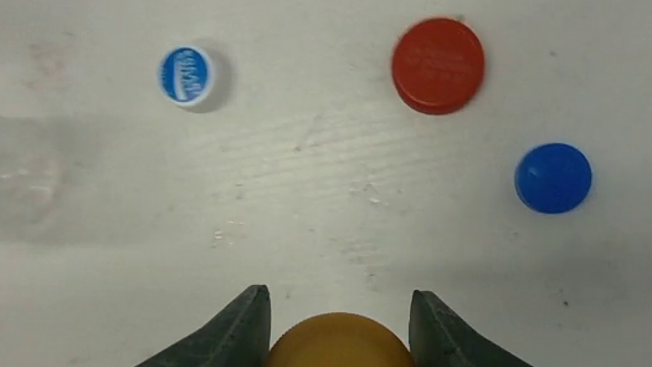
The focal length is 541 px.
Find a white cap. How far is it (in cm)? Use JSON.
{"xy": [191, 75], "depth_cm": 24.2}
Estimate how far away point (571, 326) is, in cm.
23.6
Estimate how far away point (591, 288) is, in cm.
23.4
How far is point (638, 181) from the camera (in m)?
0.227
